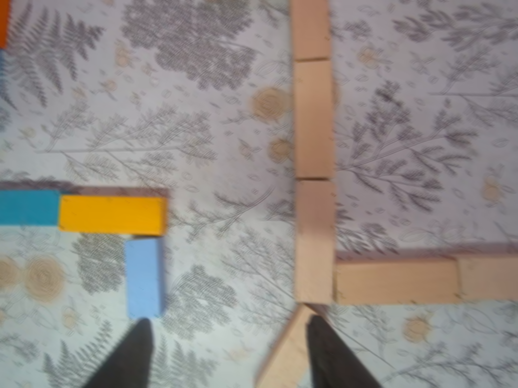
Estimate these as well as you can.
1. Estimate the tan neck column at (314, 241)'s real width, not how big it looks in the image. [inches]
1.2 inches
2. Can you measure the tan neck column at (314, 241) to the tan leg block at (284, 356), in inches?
3.4 inches
